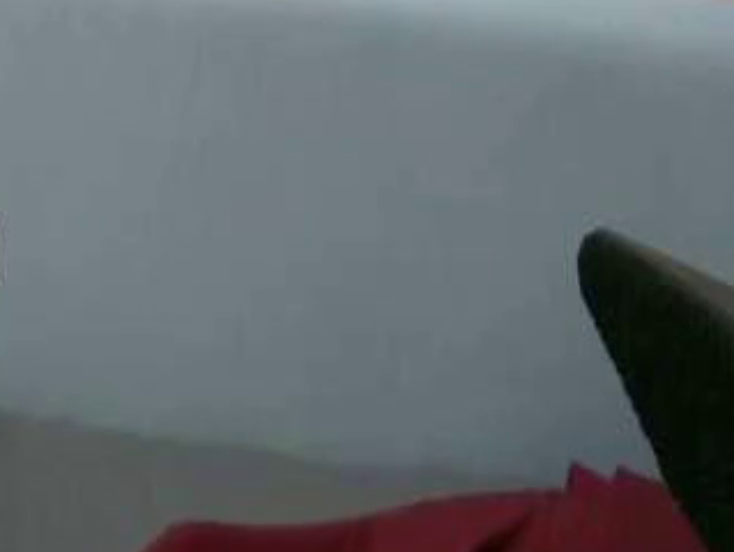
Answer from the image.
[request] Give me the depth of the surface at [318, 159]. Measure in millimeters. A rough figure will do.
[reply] roughly 596 mm
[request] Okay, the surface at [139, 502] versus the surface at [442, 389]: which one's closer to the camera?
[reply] the surface at [139, 502]
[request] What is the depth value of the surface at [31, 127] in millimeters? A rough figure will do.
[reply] roughly 584 mm
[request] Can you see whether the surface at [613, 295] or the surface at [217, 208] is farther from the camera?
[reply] the surface at [217, 208]
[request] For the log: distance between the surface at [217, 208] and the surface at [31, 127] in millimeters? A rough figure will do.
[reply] roughly 167 mm
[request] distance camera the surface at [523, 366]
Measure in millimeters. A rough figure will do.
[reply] roughly 638 mm
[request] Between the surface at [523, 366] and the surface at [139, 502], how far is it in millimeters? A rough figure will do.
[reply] roughly 317 mm
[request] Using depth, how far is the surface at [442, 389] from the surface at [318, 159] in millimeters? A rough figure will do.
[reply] roughly 179 mm
